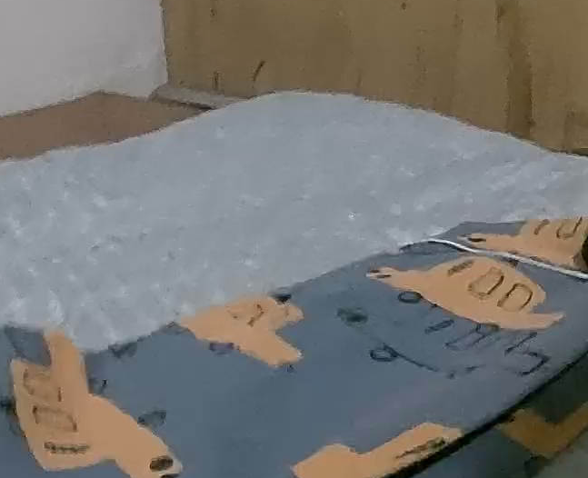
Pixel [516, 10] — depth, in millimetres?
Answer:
802 mm
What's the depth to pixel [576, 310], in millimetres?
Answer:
238 mm
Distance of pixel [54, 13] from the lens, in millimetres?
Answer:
1364 mm
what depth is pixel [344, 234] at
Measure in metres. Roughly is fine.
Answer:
0.43 m
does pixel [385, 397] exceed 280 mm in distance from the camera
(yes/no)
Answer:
No
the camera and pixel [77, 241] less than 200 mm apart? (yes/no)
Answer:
No
